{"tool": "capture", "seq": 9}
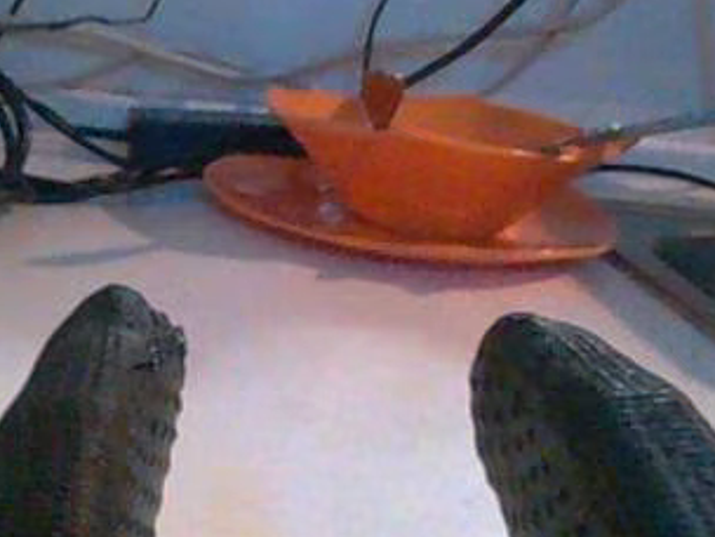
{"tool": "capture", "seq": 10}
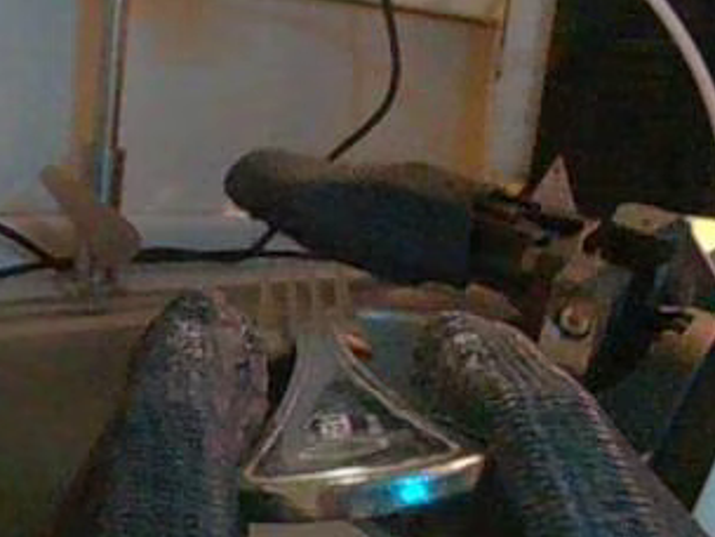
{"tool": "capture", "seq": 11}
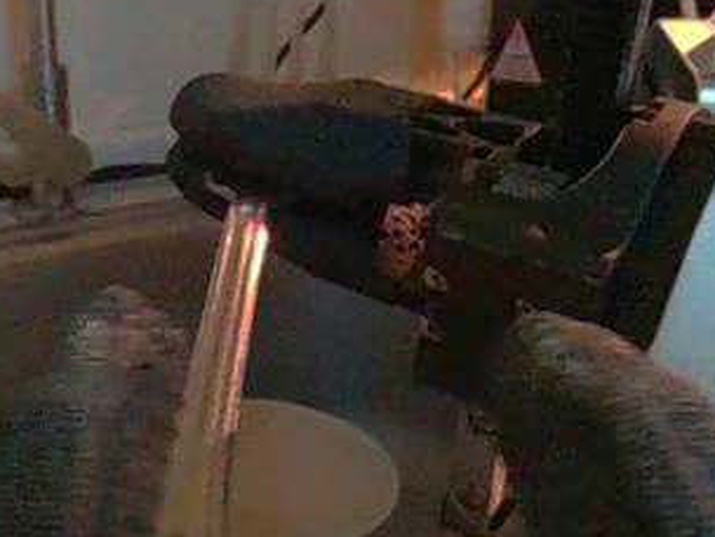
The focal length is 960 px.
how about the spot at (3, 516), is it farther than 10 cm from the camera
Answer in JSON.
{"estimate": false}
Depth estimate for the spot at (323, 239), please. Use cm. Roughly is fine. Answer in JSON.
{"estimate_cm": 17}
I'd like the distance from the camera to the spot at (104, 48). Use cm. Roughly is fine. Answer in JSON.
{"estimate_cm": 59}
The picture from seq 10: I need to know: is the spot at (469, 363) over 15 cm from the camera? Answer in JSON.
{"estimate": false}
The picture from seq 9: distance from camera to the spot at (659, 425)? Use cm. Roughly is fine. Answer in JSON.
{"estimate_cm": 8}
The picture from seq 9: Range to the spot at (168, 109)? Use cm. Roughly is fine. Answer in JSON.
{"estimate_cm": 64}
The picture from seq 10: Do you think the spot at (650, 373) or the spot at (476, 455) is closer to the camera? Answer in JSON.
{"estimate": "spot at (476, 455)"}
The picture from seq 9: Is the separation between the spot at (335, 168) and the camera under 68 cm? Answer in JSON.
{"estimate": true}
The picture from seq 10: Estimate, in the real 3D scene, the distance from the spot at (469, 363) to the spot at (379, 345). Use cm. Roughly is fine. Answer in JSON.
{"estimate_cm": 2}
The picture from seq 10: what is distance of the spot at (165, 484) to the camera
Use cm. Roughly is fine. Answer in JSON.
{"estimate_cm": 7}
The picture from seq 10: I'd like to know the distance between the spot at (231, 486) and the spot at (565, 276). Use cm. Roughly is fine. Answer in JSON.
{"estimate_cm": 9}
